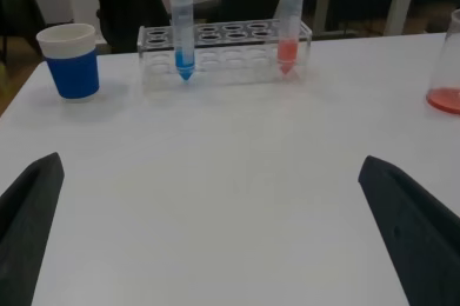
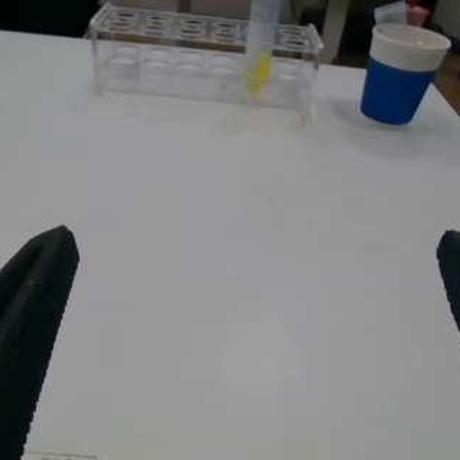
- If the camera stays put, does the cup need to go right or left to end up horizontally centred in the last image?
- left
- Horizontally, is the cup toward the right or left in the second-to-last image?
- left
